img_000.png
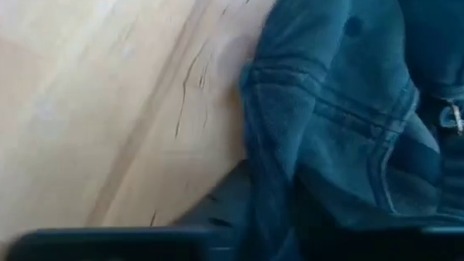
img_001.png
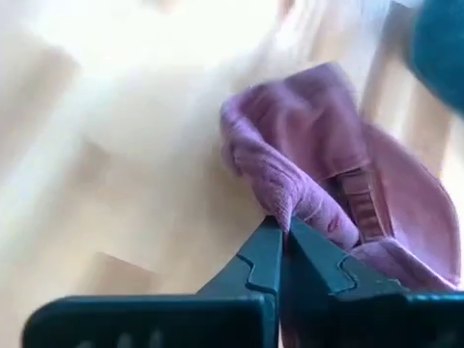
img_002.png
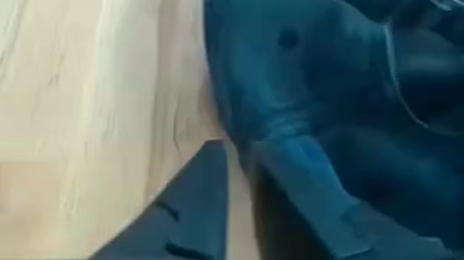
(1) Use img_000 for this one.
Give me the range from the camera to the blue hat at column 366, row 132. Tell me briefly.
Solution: Close to 12.3 centimetres.
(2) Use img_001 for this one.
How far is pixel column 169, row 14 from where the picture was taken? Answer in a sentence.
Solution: The camera is 26.0 centimetres from pixel column 169, row 14.
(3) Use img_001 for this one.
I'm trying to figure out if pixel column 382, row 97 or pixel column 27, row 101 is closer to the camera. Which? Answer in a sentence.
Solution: Pixel column 27, row 101 sits closer.
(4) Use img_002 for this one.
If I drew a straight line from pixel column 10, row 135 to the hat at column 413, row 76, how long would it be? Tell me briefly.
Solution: Approximately 18.6 centimetres.
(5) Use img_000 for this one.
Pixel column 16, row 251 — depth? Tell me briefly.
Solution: 3.7 centimetres or so.
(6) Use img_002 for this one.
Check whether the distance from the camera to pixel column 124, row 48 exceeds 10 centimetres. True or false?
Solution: true
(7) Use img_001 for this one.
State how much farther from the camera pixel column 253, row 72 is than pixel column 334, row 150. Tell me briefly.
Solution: Looks like 7.9 centimetres.
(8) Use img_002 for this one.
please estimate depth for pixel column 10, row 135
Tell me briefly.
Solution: Close to 22.6 centimetres.
